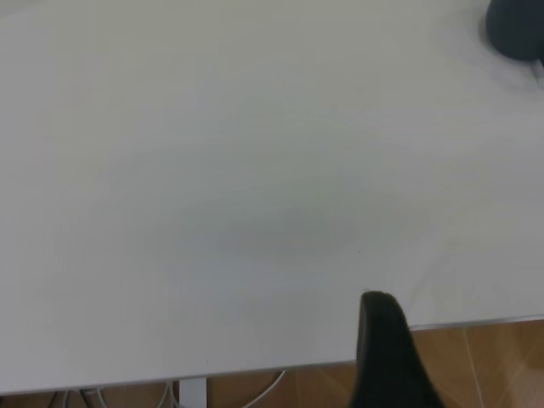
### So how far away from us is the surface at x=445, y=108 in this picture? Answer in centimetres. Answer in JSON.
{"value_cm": 56.4}

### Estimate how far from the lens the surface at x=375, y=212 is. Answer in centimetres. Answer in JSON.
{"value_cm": 51.4}

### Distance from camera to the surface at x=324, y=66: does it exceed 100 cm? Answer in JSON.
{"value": false}

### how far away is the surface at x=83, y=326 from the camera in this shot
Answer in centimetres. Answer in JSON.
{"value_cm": 47.2}

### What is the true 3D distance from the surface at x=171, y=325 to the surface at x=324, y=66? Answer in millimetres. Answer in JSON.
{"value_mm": 328}

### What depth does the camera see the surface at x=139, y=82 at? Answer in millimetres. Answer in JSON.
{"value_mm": 586}

